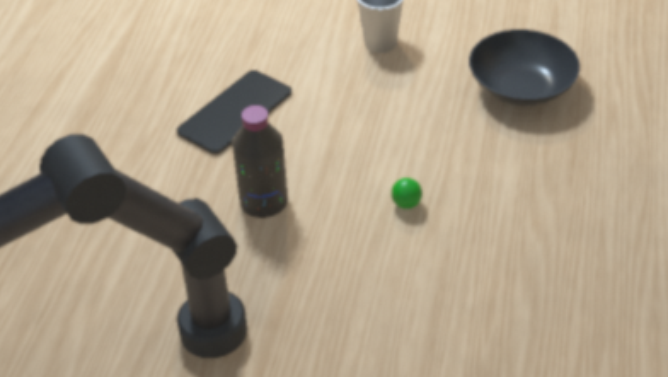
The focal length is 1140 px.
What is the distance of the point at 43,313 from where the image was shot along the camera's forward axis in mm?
1321

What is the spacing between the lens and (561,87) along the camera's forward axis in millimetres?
1544

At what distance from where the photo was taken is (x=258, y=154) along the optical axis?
1.341 meters

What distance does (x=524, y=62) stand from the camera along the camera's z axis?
1597mm

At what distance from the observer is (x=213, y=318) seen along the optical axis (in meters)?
1.239

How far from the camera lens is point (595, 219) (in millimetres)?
1391

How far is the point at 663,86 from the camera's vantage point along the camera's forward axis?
1.563 meters
